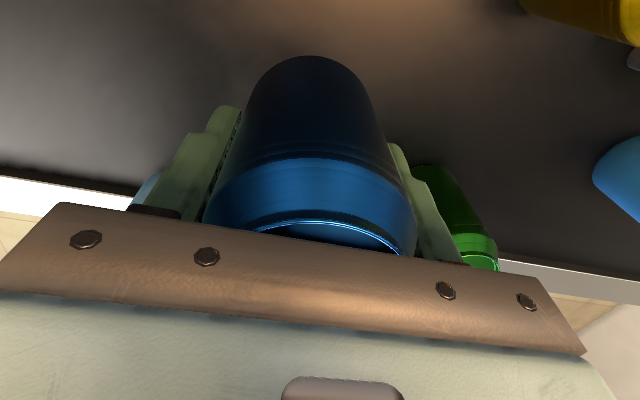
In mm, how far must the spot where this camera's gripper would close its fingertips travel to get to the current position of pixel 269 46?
131

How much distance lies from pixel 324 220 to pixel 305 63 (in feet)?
0.309

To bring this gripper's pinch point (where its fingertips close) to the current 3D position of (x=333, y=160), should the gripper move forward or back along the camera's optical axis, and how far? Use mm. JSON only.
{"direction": "back", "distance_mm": 74}

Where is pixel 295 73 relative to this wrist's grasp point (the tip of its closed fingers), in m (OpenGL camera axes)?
(-0.005, 0.024, 0.024)

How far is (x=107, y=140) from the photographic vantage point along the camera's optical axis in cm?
28.5

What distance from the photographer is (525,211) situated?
1.170ft

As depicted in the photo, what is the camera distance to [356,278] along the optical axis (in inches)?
2.51

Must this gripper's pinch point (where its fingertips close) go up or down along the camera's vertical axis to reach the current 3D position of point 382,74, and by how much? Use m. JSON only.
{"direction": "up", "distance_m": 0.076}

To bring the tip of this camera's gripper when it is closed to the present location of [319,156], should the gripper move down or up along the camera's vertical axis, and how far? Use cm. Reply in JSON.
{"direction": "down", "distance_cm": 1.7}

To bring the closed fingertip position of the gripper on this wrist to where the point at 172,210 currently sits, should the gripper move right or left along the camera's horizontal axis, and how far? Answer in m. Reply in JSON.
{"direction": "left", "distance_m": 0.032}

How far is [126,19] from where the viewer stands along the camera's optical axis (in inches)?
8.85

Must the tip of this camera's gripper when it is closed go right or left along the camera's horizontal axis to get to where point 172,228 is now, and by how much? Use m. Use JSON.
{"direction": "left", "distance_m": 0.024}

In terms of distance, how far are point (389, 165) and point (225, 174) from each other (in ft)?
0.155

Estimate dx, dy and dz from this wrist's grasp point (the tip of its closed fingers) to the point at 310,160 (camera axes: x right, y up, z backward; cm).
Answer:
(0.3, -1.8, 7.5)

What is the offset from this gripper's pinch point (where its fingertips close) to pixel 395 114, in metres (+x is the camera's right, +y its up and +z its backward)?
(0.073, 0.049, -0.127)

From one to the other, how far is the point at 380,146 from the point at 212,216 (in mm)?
54

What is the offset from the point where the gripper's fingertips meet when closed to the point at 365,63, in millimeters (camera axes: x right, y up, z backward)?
(42, 82, -98)

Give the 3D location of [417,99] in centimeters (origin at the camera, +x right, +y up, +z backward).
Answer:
(8.5, 8.7, -26.9)

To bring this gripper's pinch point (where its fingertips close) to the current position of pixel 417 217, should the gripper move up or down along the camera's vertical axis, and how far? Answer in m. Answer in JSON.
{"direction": "down", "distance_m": 0.034}

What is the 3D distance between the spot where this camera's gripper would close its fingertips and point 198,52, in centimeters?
15.4
